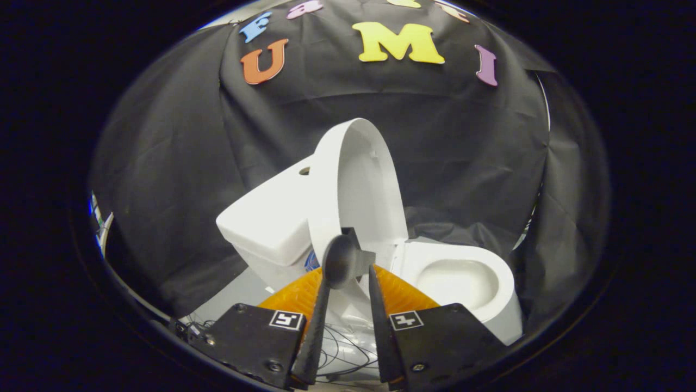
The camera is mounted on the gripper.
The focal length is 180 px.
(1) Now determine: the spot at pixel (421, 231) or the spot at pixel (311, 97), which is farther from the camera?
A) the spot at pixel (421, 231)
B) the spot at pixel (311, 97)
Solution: A
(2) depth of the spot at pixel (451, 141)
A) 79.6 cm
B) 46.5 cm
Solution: A
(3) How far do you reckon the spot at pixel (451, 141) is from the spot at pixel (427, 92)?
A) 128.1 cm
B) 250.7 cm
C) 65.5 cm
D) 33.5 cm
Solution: D
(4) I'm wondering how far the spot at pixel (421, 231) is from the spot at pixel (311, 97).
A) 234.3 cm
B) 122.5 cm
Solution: B
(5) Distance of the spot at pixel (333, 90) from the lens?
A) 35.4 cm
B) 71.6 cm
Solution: B
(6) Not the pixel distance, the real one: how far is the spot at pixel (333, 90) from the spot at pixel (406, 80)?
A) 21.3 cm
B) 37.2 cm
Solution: B
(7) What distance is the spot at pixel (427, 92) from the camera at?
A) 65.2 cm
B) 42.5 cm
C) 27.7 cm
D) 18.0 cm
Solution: A
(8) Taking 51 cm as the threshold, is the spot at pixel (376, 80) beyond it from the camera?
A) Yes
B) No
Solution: A
